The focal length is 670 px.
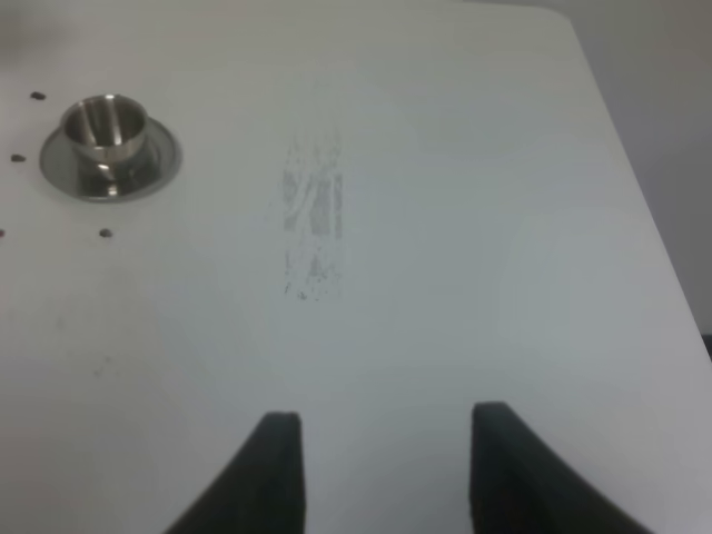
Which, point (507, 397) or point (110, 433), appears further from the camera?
point (507, 397)

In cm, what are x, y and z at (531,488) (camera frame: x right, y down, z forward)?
(2.3, 2.8, 8.7)

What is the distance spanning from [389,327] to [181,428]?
14.0 cm

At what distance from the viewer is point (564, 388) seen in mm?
409

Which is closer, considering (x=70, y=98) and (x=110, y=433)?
(x=110, y=433)

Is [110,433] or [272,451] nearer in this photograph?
[272,451]

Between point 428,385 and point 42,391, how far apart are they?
0.220 metres

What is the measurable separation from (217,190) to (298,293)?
4.36 inches

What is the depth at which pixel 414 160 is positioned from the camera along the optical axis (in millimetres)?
533

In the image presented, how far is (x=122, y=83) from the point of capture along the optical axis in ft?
1.836

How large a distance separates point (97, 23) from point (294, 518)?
2.007 ft

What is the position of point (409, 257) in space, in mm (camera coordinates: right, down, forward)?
(39, -10, 468)

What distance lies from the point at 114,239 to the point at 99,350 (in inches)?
3.47

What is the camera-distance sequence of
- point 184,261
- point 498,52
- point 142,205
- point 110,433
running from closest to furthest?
point 110,433
point 184,261
point 142,205
point 498,52

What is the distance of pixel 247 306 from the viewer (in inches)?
16.85

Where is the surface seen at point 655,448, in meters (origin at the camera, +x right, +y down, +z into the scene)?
(0.174, 0.102, 0.389)

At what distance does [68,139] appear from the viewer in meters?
0.444

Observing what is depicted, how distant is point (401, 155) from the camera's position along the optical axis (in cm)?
53.6

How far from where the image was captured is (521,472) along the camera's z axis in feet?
0.298

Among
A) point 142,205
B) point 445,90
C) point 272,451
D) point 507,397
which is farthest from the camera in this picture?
point 445,90

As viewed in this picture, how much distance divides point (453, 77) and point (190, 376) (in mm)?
372

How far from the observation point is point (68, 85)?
551mm

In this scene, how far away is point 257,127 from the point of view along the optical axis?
0.542 meters
